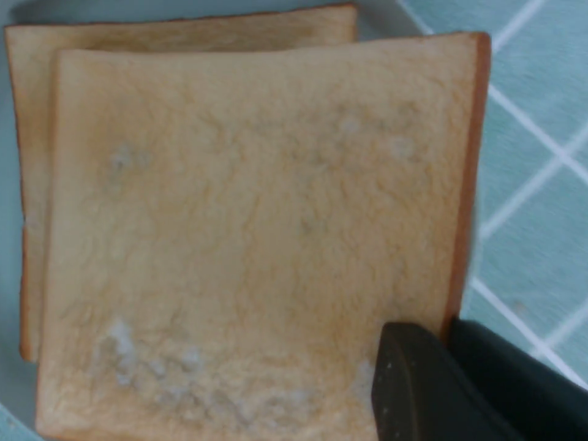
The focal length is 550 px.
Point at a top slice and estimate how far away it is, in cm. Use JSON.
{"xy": [250, 233], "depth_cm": 12.7}
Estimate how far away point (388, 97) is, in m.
0.120
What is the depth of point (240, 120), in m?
0.127
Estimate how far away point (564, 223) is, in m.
0.181
